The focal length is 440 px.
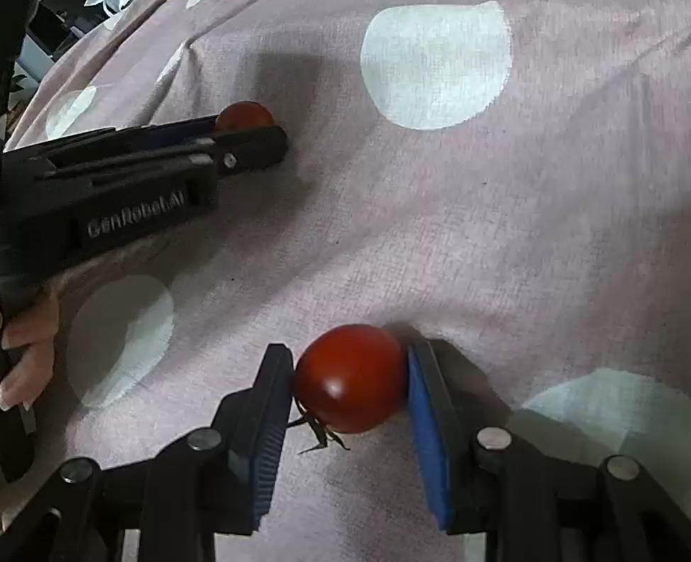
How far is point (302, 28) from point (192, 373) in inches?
6.66

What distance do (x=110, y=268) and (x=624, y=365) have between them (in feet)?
0.74

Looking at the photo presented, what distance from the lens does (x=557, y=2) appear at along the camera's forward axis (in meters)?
0.13

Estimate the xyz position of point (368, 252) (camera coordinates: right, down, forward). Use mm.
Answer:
(8, -10, 153)

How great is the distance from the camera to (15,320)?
129 mm

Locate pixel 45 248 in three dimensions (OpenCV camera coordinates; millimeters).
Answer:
(-78, -7, 94)

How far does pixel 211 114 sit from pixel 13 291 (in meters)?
0.17

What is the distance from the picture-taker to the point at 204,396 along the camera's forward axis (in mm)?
153

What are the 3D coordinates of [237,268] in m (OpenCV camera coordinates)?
(-0.044, -0.005, 0.174)

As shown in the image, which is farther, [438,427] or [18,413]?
[18,413]

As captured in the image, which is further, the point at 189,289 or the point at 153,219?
the point at 189,289

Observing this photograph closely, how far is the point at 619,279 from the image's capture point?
0.10 metres

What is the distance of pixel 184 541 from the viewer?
0.05 metres

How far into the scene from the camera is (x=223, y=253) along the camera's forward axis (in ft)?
0.59

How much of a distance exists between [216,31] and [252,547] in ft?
0.88

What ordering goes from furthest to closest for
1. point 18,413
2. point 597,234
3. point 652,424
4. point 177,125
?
point 177,125 > point 18,413 > point 597,234 > point 652,424

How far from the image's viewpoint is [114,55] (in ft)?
1.20

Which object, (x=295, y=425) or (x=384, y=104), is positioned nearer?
(x=295, y=425)

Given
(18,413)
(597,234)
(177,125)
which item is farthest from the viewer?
(177,125)

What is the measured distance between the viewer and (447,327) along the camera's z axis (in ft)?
0.42

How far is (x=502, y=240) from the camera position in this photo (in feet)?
0.43

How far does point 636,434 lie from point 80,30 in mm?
1564

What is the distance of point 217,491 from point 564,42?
0.18 metres
